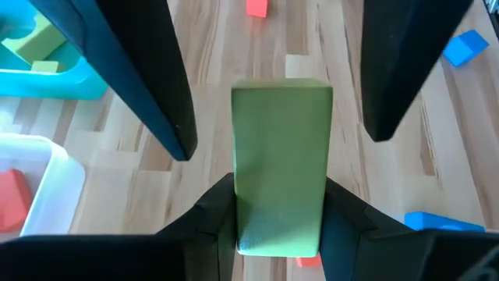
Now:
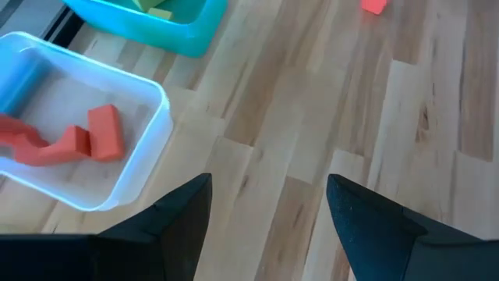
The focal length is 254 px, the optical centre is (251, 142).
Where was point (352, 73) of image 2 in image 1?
[252, 76]
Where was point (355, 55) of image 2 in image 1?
[251, 59]
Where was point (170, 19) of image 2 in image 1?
[56, 69]
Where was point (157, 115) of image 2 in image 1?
[49, 170]
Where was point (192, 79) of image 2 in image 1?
[97, 120]
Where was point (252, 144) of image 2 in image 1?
[169, 169]
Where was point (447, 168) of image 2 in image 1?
[354, 141]
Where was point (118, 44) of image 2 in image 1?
[13, 105]
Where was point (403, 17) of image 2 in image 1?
[288, 15]
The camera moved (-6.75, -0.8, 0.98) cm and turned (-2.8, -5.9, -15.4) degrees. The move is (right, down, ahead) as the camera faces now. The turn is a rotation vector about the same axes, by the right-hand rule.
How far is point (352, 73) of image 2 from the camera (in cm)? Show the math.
In image 1: (252, 76)
Lens distortion: small
Without the rotation = (252, 76) rotated by (2.8, 5.9, 15.4) degrees = (298, 68)
Shift in x = 298 - 352 = -54 px
Pixels from centre = 298 - 251 = 47 px
Depth = (focal length * move right - pixels from centre * move ahead) / shift = (254 * (-6.75) - 47 * 0.98) / (-54) = (-1714.5 - 46.06) / (-54) = -1760.56 / (-54) = 32.6 cm
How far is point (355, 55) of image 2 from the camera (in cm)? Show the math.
In image 1: (251, 59)
Lens distortion: small
Without the rotation = (251, 59) rotated by (2.8, 5.9, 15.4) degrees = (302, 51)
Shift in x = 302 - 355 = -53 px
Pixels from centre = 302 - 251 = 51 px
Depth = (focal length * move right - pixels from centre * move ahead) / shift = (254 * (-6.75) - 51 * 0.98) / (-53) = (-1714.5 - 49.98) / (-53) = -1764.48 / (-53) = 33.3 cm
